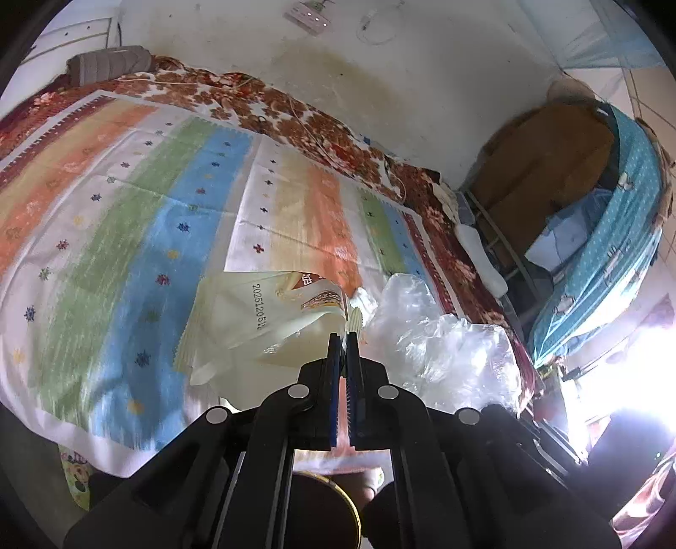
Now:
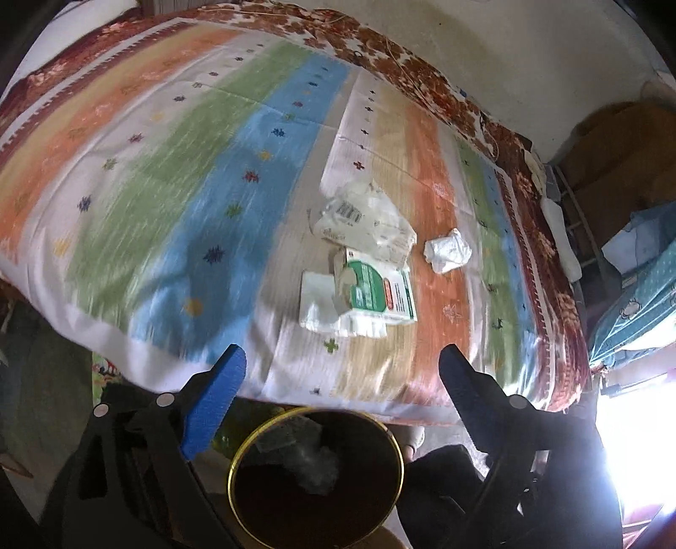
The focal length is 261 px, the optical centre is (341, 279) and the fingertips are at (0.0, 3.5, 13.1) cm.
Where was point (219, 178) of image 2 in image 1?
[136, 284]
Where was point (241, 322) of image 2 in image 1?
[175, 414]
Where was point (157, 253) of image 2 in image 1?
[97, 360]
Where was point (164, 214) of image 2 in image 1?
[96, 324]
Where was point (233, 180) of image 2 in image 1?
[148, 285]
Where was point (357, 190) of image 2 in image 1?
[257, 277]
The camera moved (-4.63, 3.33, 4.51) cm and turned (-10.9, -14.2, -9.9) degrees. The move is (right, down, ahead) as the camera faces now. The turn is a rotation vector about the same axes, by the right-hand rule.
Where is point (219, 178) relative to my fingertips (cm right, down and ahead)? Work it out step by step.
Match in image 1: (136, 284)
Lens distortion: too large to triangulate
Depth ≈ 27.7 cm
Right of the camera ≈ -15.0 cm
Down from the camera ≈ -12.4 cm
Offset = (right, down, depth) - fingertips = (-15.0, -12.4, 27.7) - (0.0, 3.5, 13.1) = (-15.0, -15.9, 14.6) cm
Between the fingers? no
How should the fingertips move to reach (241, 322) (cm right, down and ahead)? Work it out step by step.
Match in image 1: (175, 414)
Lens distortion: too large to triangulate
Depth ≈ 23.0 cm
Right of the camera ≈ -9.5 cm
Down from the camera ≈ 4.0 cm
Offset = (right, down, depth) - fingertips = (-9.5, 4.0, 23.0) - (0.0, 3.5, 13.1) = (-9.5, 0.5, 9.9) cm
Between the fingers? no
